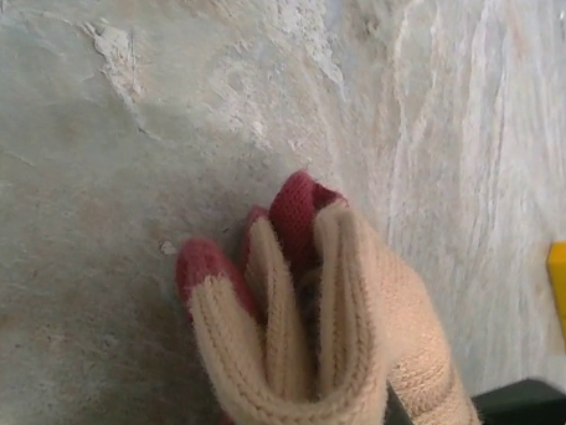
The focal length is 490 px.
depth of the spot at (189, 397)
~10.9cm

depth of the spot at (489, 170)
~27.2cm

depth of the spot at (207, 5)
~12.5cm

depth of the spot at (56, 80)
~9.5cm

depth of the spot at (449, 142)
~23.2cm

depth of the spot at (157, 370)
~10.4cm

